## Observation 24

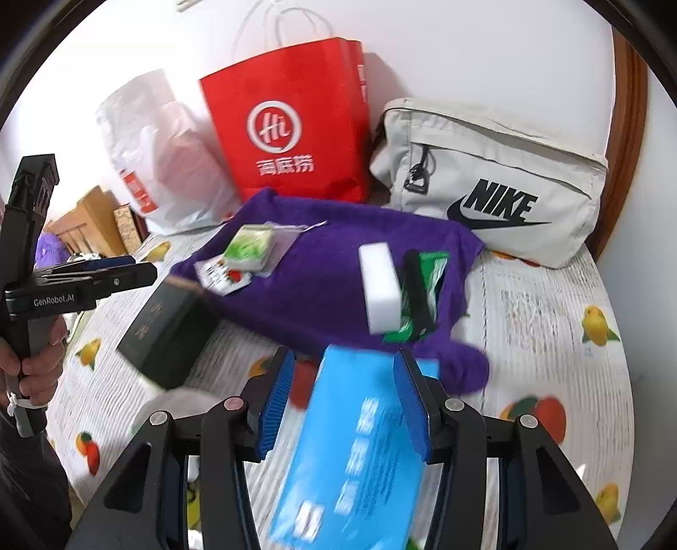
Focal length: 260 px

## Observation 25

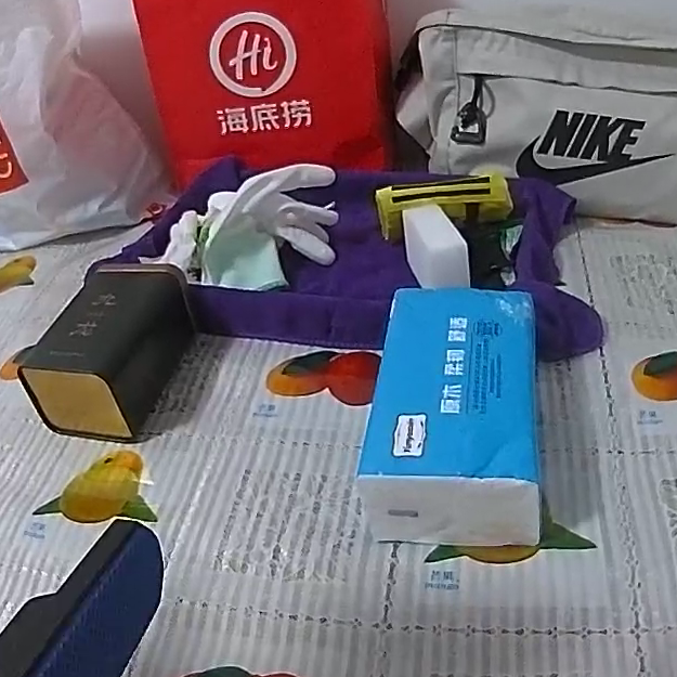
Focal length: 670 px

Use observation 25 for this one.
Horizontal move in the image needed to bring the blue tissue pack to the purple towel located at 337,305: left.
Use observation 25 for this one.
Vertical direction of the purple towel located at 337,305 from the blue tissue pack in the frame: up
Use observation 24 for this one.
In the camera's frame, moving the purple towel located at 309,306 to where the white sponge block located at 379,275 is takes 0.07 m to the right, 0.03 m up and 0.05 m back.
